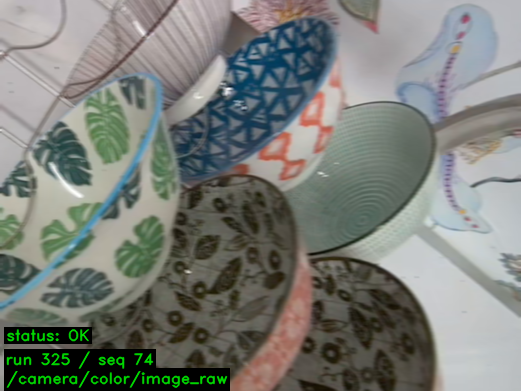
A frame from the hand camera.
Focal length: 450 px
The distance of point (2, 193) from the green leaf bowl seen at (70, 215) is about 38 mm.
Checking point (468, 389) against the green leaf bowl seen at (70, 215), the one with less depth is the green leaf bowl seen at (70, 215).
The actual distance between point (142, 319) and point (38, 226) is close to 76 mm.
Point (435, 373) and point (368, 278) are 59 mm apart.
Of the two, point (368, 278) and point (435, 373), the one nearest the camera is point (435, 373).
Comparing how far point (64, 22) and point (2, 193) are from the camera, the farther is point (64, 22).
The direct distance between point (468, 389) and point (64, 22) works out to 447 mm.
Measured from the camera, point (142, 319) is 243 mm away.
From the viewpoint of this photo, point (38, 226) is 215 mm away.
